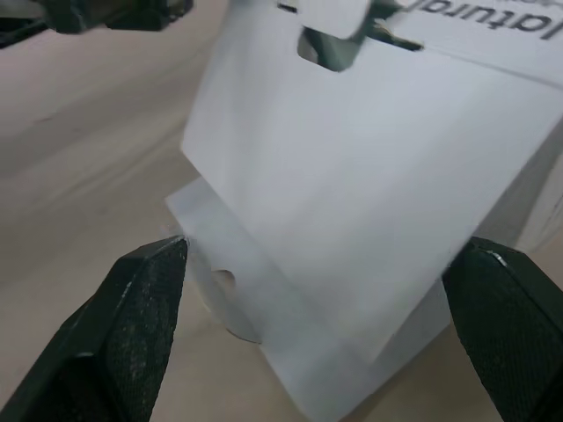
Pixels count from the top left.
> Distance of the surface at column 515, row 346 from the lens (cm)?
6.6
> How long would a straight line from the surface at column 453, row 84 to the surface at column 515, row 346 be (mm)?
61
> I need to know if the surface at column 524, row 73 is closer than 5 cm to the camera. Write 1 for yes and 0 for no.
0
